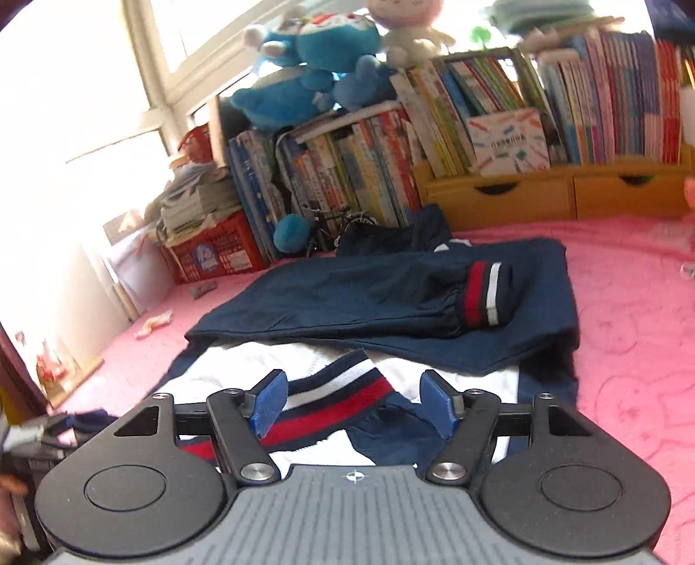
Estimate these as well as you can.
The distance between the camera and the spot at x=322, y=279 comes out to 0.419 m.
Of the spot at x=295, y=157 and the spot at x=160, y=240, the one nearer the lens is the spot at x=295, y=157.
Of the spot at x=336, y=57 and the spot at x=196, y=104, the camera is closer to the spot at x=336, y=57.
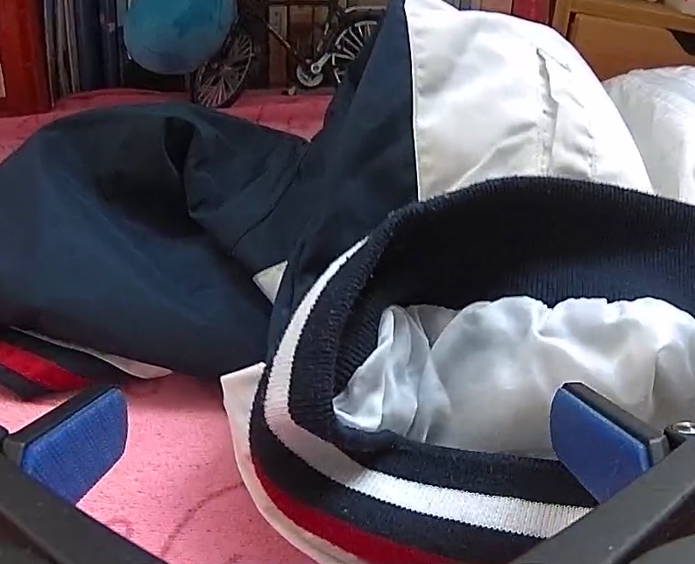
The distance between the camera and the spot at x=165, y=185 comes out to 0.271 m.
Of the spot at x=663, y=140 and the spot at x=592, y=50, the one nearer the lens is the spot at x=663, y=140.
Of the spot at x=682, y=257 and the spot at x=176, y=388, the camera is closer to the spot at x=682, y=257.
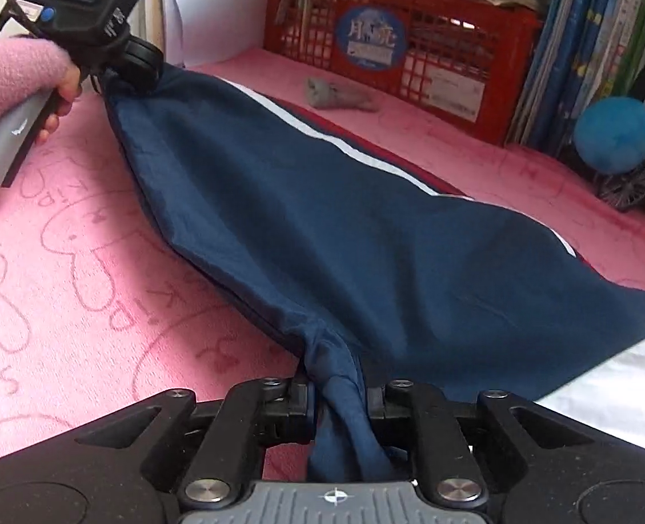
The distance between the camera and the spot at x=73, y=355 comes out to 0.159 m.
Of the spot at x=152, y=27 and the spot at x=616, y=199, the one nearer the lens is the spot at x=616, y=199.
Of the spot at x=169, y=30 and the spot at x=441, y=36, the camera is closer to the spot at x=441, y=36.
